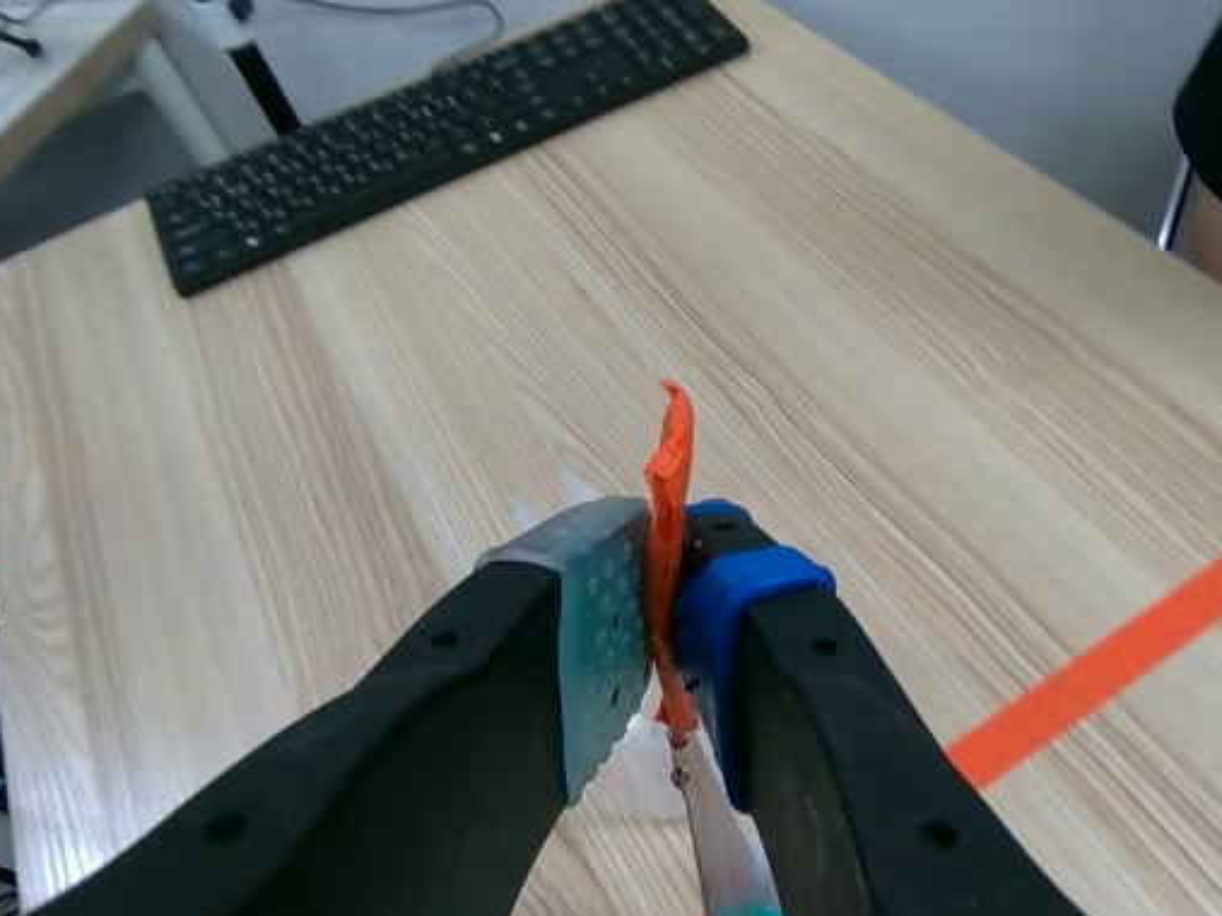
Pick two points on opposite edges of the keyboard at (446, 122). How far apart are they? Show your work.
Actual span ≈ 41.9 cm
Edge pixels: (163, 246), (713, 7)
Span in pixels = sqrt((713 - 163)^2 + (246 - 7)^2) = 600 px
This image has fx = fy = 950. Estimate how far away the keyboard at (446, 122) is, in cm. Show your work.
Depth = focal length * actual span / span in pixels = 950 * 41.9 / 600 = 66.3 cm
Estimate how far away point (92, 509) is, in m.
0.503
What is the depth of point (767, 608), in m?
0.099
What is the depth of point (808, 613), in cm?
9.8
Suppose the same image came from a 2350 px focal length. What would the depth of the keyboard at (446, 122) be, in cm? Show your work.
Depth = focal length * actual span / span in pixels = 2350 * 41.9 / 600 = 164.1 cm
